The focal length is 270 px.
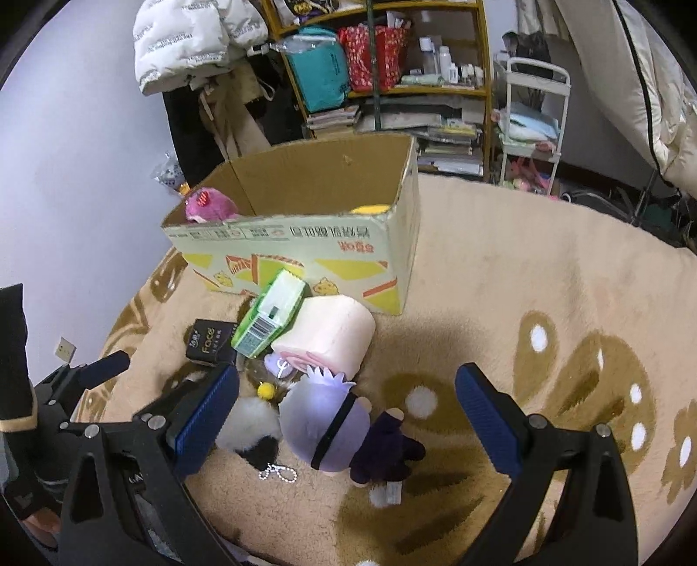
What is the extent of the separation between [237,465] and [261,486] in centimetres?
3.2

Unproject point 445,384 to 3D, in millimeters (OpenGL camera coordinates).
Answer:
(81, -79, -202)

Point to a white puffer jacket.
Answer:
[191, 44]

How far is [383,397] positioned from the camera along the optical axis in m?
0.208

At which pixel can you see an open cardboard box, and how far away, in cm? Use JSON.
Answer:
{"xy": [304, 248], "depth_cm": 19.6}

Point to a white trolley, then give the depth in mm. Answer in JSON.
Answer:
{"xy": [533, 126], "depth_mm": 550}

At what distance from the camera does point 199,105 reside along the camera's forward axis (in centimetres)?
70.3

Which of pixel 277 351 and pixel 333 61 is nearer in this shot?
pixel 277 351

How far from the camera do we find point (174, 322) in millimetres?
305

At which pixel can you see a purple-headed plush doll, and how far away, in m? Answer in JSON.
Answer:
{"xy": [324, 428], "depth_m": 0.156}

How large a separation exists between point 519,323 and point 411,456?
0.154m

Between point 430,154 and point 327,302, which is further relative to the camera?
point 430,154

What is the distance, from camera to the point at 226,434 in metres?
0.181

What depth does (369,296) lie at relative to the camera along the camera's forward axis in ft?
0.734

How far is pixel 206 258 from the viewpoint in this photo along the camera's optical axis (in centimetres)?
25.1

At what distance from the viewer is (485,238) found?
0.917ft

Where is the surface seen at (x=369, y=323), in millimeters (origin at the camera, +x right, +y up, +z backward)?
(16, -26, -199)

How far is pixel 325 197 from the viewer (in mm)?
324

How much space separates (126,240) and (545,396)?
135.5 cm

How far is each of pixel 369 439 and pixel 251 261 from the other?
6.97 inches

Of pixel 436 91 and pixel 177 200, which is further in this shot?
pixel 177 200
